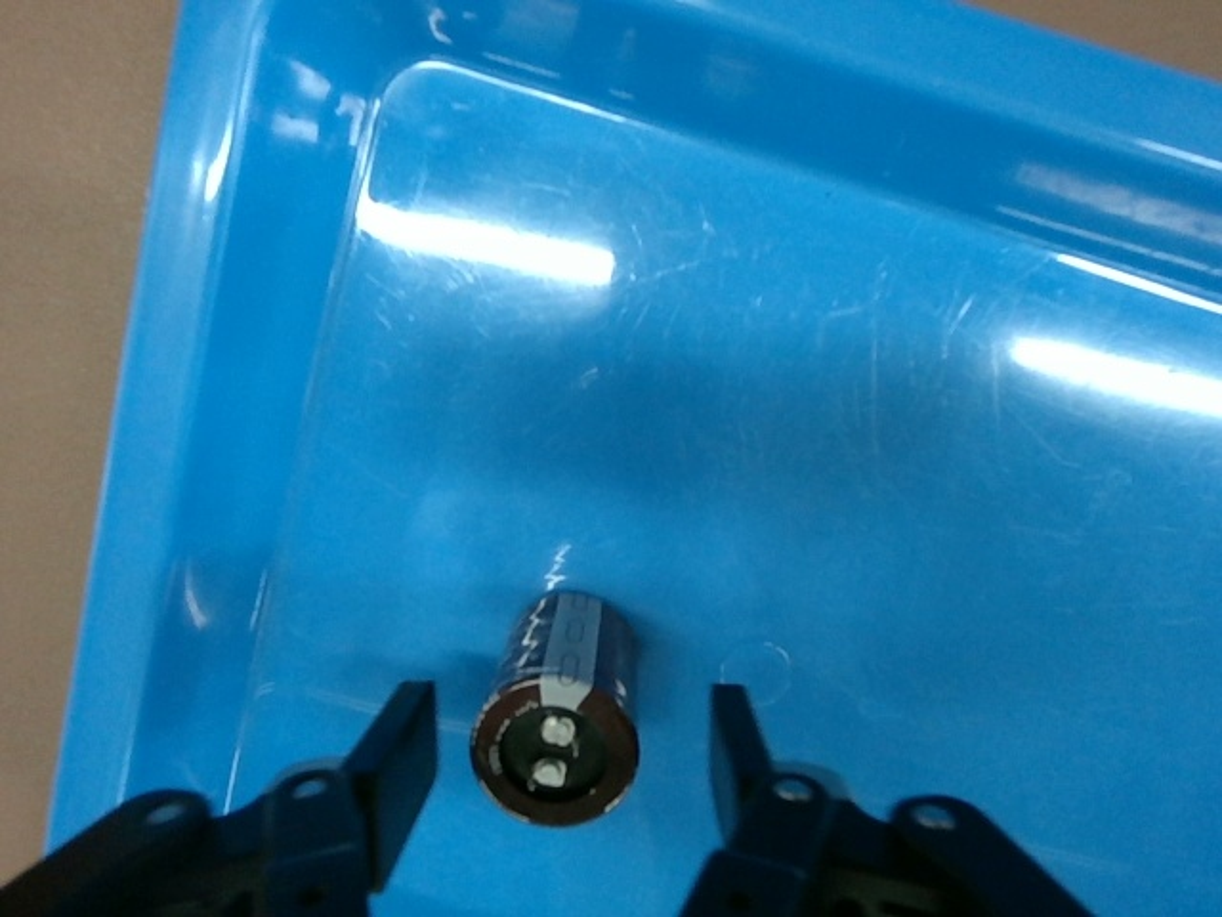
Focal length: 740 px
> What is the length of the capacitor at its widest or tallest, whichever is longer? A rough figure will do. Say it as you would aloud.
Five centimetres
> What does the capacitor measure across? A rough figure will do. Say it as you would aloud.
Three centimetres
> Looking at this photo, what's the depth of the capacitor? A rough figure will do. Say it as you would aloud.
Thirteen centimetres
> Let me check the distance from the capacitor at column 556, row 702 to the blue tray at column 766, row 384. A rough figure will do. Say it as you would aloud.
Eight centimetres
